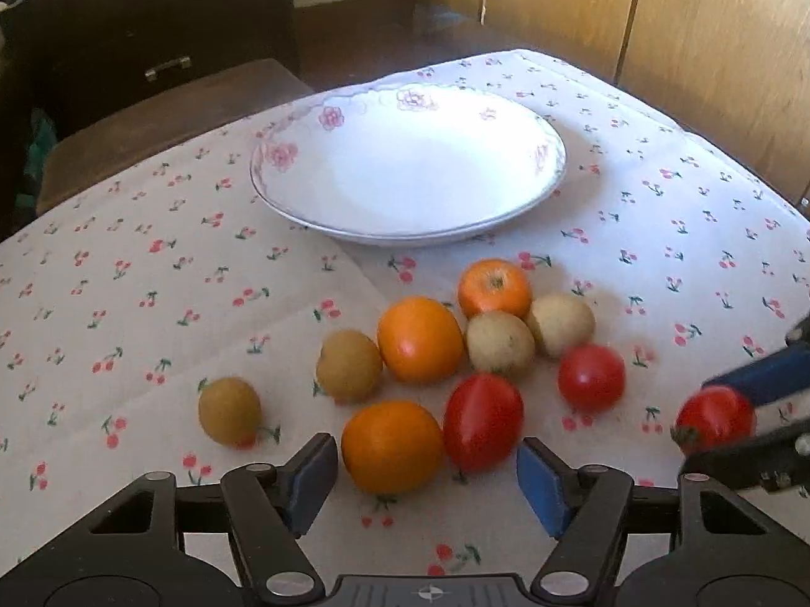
<question>How wide is the red cherry tomato at pixel (485, 411) from the gripper's point of view (metres)? Leave out the unit.</question>
<answer>0.029</answer>
